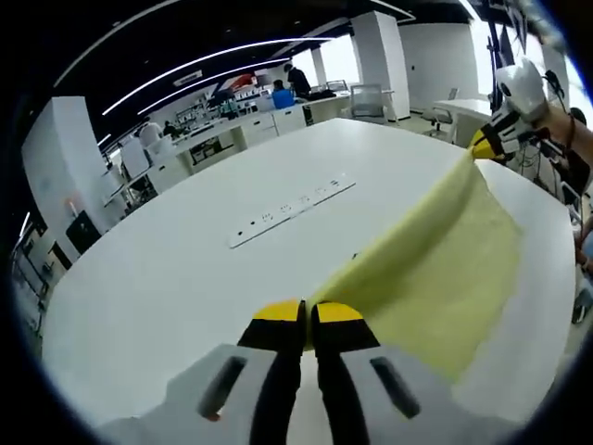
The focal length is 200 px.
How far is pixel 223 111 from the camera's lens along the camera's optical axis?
4.739 meters

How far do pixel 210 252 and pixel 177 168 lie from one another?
1948mm

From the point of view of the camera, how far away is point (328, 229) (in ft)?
1.085

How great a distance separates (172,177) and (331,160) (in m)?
1.956

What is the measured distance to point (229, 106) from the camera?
185.61 inches

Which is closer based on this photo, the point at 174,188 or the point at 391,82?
the point at 174,188

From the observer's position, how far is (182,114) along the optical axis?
15.556 feet

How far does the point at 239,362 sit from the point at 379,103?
294.4 cm

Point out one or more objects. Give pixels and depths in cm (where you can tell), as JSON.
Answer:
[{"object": "white tabletop", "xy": [167, 278], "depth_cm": 30.9}, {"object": "inset socket strip", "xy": [292, 210], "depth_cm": 39.2}, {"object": "yellow garment", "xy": [435, 269]}]

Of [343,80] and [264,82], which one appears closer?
[343,80]

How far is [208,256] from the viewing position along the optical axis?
0.339 m

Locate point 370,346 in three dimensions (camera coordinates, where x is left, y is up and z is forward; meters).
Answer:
(-0.027, -0.053, 0.065)

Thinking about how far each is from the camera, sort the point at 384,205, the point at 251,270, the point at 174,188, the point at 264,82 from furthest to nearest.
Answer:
the point at 264,82 → the point at 174,188 → the point at 384,205 → the point at 251,270

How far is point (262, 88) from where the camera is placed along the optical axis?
175.69 inches

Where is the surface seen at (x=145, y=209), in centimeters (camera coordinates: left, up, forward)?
(68.0, 3.8, 63.2)

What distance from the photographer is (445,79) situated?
8.598 feet

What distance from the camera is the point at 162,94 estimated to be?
13.136 ft

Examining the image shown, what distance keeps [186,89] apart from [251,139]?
5.078 metres
